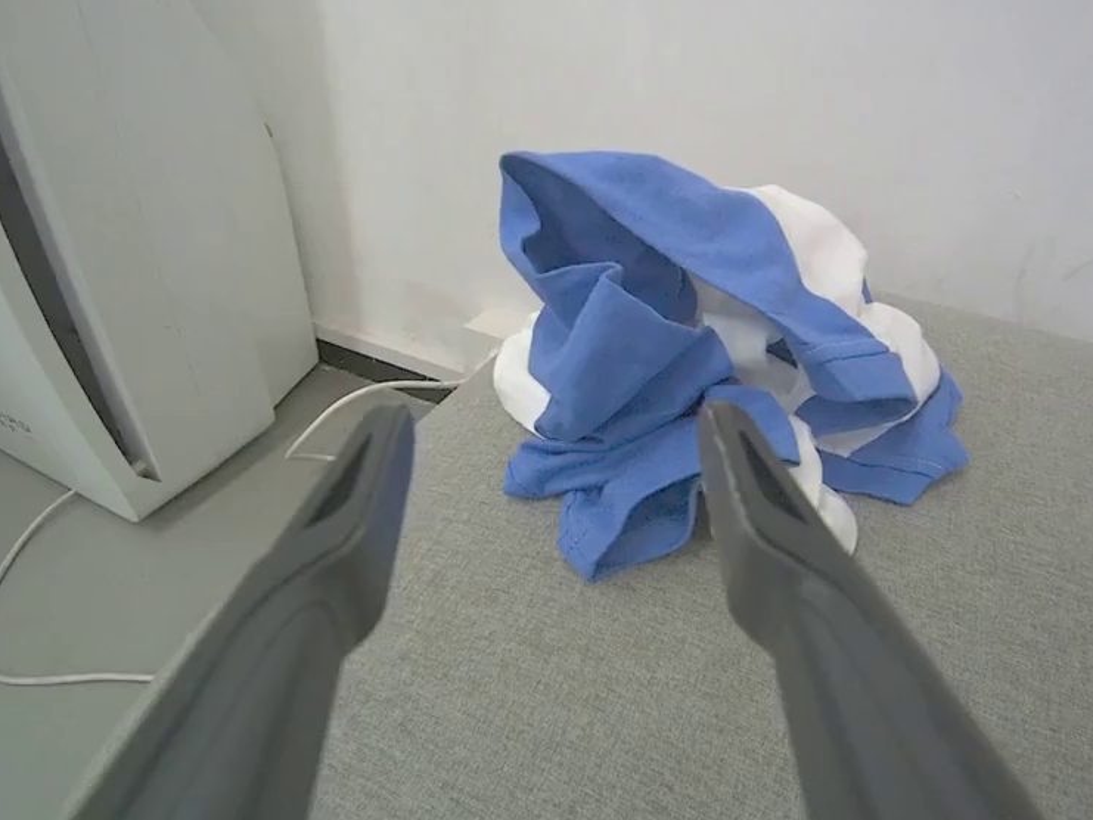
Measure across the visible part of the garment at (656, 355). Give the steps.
Actual span ≈ 20.8 cm
Endpoints: (495, 371), (919, 330)
Apparent span = √((919 - 495)² + (371 - 330)²) = 426 px
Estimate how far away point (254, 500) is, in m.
0.882
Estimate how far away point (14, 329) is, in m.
0.648
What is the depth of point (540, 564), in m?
0.280
